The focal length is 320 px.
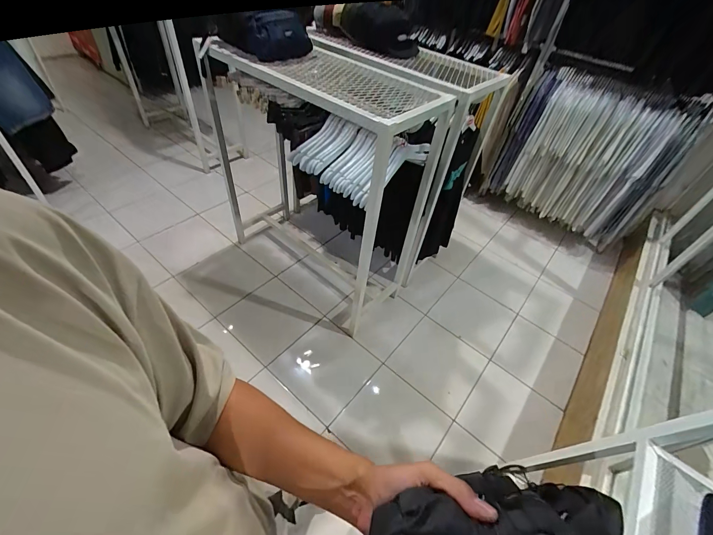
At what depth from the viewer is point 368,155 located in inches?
45.98

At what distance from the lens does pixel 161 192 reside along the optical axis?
2283 millimetres

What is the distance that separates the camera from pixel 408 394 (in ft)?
5.014

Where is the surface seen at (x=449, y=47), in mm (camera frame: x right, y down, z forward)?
(637, -1513, 2223)

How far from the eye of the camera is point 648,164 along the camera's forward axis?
5.775 ft

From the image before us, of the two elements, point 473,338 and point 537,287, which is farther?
point 537,287

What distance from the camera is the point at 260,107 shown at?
1.200 m

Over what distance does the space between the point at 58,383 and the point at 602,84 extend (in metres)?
2.578

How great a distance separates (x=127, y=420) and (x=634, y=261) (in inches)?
106.84

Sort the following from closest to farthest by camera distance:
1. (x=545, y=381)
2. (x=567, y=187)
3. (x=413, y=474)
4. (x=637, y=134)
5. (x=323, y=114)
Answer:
(x=413, y=474), (x=323, y=114), (x=545, y=381), (x=637, y=134), (x=567, y=187)

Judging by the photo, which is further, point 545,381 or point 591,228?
point 591,228

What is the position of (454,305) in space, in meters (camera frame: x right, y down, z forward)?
(0.567, 0.220, 1.866)

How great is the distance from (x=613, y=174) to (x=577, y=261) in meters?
0.635

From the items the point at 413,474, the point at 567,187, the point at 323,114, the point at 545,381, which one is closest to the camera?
the point at 413,474

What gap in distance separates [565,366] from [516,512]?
5.366 feet

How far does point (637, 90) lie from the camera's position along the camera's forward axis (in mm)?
1752

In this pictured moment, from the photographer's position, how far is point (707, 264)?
1.889 m

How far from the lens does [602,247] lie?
219.2cm

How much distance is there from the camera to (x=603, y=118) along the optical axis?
183.7 cm

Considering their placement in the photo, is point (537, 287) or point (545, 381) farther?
point (537, 287)

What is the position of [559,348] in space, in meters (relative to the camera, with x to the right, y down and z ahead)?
(1.067, 0.425, 1.697)

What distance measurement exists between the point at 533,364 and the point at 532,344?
10.8 cm

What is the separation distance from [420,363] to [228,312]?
3.414ft
